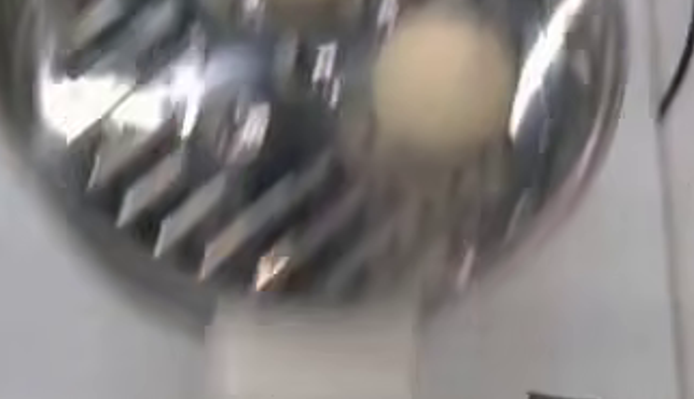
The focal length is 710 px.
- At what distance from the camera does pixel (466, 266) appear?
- 30.9 cm
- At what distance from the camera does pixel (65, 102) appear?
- 35.5 cm
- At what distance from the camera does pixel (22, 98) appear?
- 34.1 cm
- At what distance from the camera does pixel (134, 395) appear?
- 45.8 cm
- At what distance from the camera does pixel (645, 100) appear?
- 60.6 cm
